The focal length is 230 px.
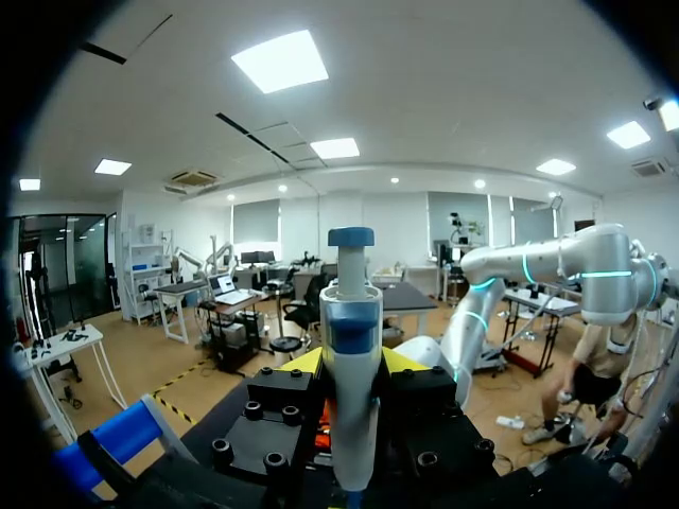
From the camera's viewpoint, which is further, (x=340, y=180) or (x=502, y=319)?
(x=340, y=180)

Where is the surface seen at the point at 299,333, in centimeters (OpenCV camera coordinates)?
(-72.8, 97.0, 306.5)

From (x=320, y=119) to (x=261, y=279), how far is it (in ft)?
13.27

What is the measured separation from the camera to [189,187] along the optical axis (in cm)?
353.8

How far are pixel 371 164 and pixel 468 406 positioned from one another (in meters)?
3.58

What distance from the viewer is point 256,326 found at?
2.48m

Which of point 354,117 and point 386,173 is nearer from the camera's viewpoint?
point 354,117

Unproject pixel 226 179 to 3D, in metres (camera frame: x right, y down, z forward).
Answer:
(-2.418, -1.674, 3.681)

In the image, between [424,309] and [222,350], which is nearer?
[424,309]

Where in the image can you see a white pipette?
(350, 362)

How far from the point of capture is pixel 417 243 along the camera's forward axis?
5093mm

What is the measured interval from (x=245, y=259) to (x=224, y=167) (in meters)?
2.96

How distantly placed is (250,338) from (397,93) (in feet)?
10.33

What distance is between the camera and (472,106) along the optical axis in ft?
5.15

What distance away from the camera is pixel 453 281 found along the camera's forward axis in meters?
4.10

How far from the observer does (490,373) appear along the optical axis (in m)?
1.75

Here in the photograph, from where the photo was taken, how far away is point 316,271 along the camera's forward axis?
13.870 feet

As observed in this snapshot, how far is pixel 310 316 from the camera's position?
2.21 meters
